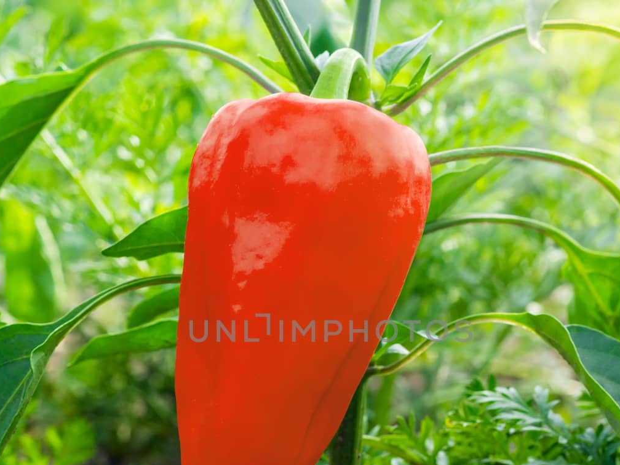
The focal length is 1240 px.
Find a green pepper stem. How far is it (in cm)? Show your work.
Location: (343, 77)
Endpoints: (312, 95), (365, 64)
Apparent size = √((365 − 312)² + (95 − 64)²) = 61 px
True size ≈ 1.5 cm
Distance from the camera = focal length × true size ÷ apparent size = 1240 × 1.5 ÷ 61 = 30.5 cm
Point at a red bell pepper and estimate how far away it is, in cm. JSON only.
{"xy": [282, 302], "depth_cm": 27.6}
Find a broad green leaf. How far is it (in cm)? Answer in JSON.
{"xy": [24, 121], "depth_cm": 36.3}
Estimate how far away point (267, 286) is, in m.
0.275
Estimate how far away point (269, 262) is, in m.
0.274
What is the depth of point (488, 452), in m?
0.359
